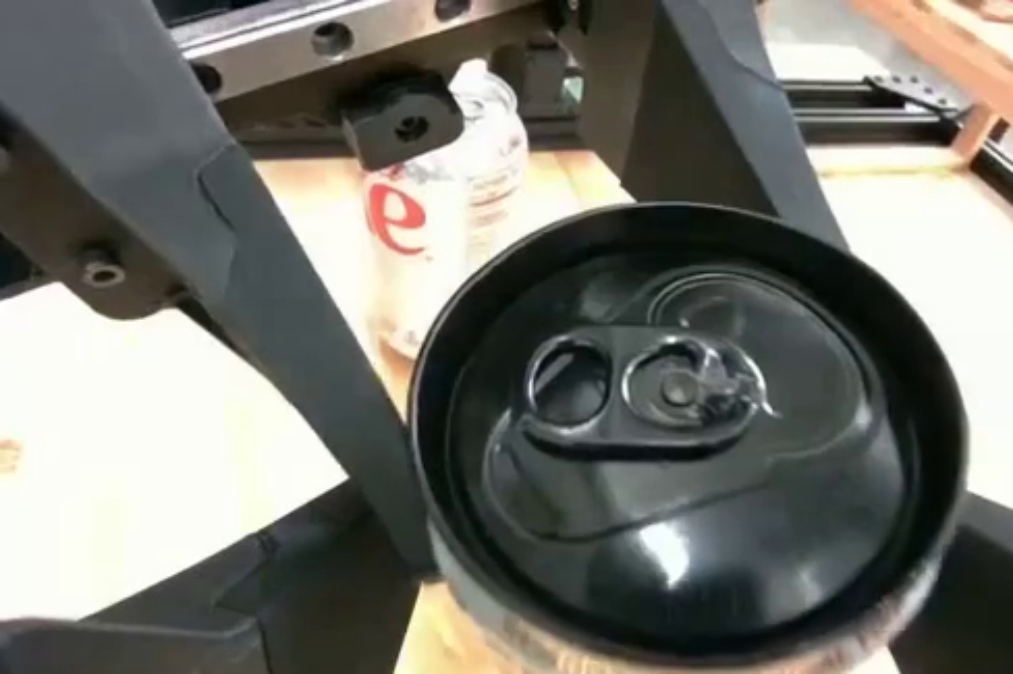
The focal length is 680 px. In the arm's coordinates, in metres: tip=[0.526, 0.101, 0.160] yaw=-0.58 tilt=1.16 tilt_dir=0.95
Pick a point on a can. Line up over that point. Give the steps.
Can: pixel (683, 424)
Spot straight below the gripper: (650, 482)
Gap right in the picture ~ -0.003 m
Gap up in the picture ~ -0.019 m, ignoring height (the point only appears above the landing spot because of the viewpoint)
Picture right, in the arm's axes = (cos(yaw), sin(yaw)) = (cos(-0.58), sin(-0.58)) = (0.836, -0.548)
Picture up, in the arm's axes = (-sin(yaw), cos(yaw)) = (0.548, 0.836)
Move = gap right * picture right + gap up * picture up = -0.003 * (0.836, -0.548) + (-0.019) * (0.548, 0.836) = (-0.013, -0.014) m
Target = tip + move = (0.526, 0.101) + (-0.013, -0.014) = (0.513, 0.087) m
Distance to move = sqrt((-0.013)**2 + (-0.014)**2) = 0.019 m
Lined up before the move (within 0.02 m)? 0.019 < 0.02, so yes
